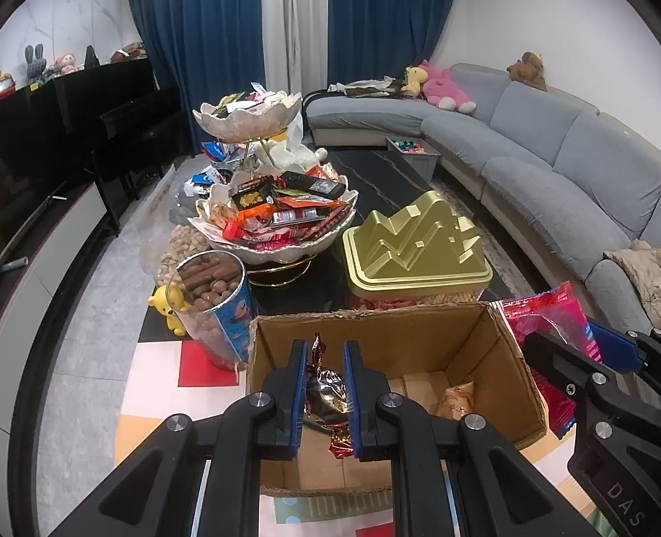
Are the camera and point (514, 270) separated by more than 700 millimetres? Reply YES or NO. YES
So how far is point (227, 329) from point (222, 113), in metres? 0.347 metres
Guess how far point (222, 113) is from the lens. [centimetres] 37.7 centimetres
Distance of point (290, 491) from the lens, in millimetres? 124 millimetres
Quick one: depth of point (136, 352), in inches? 13.6 inches
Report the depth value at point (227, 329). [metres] 0.275 metres
